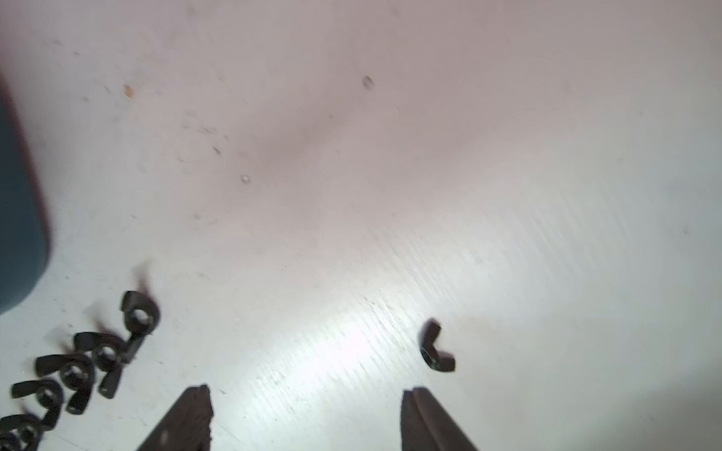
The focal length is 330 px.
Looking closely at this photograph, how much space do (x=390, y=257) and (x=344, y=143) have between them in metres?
0.061

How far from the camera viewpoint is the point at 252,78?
0.543 ft

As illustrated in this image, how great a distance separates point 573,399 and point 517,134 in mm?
135

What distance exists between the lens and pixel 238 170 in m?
0.173

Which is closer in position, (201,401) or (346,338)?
(201,401)

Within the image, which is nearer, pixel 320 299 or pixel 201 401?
pixel 201 401

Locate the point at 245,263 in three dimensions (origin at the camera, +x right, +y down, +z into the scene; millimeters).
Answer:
(-66, 20, 181)

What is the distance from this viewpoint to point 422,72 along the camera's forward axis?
6.65 inches

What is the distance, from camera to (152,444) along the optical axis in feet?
0.229

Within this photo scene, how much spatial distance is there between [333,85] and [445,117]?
0.191ft

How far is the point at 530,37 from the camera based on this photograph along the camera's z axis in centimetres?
16.9

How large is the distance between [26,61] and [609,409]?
36.3 centimetres

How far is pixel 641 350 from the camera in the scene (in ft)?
0.643

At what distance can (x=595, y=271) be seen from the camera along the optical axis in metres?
0.188

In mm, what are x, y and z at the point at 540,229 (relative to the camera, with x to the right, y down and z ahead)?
(88, 2, 184)

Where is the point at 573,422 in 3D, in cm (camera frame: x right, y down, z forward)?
(11.2, 9.9, 20.2)

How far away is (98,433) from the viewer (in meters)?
0.199

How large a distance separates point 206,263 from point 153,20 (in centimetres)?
12.5

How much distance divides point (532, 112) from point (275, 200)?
134 millimetres

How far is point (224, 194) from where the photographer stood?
0.174 metres

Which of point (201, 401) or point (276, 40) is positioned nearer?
point (201, 401)
